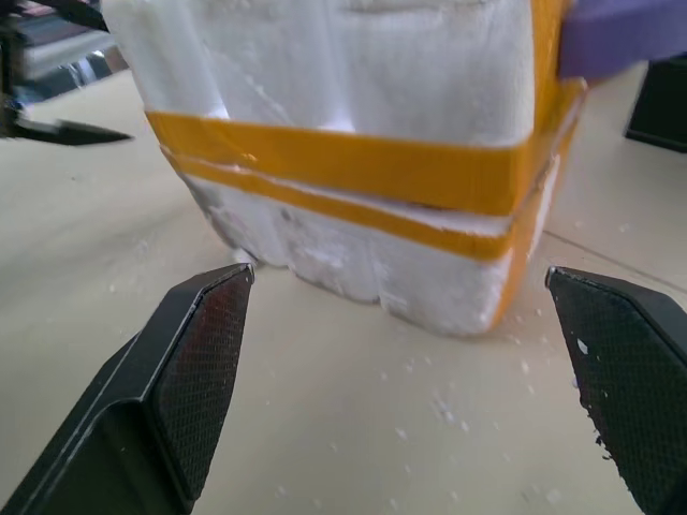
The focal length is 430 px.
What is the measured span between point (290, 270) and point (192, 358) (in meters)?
0.269

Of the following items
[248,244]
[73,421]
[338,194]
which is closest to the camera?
[73,421]

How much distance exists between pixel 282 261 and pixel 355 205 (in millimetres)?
109

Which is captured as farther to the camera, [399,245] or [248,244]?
[248,244]

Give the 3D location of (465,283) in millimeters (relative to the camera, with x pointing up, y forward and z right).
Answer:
(-14, 219, 66)

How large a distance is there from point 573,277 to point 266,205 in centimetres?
20.2

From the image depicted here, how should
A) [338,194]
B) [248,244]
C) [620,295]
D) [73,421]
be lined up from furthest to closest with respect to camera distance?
[248,244], [338,194], [620,295], [73,421]

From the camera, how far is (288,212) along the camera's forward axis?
257mm

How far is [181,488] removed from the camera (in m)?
0.064

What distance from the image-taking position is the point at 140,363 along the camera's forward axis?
6.1cm

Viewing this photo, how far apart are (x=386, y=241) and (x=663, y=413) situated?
167mm

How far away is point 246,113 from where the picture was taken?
214 millimetres

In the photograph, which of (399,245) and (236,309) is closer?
(236,309)

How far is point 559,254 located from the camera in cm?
30.1

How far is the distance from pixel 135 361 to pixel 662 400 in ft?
0.261

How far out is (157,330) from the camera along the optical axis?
0.218ft

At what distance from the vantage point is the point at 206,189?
11.51 inches

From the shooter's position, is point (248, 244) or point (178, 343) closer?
point (178, 343)

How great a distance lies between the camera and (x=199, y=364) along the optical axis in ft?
0.228

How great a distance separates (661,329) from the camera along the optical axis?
0.216 feet

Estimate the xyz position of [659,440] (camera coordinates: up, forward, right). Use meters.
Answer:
(-0.028, 0.064, 0.049)

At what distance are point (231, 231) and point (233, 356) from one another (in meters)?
0.239

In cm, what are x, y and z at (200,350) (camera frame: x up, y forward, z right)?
(-1.6, 7.0, -2.3)
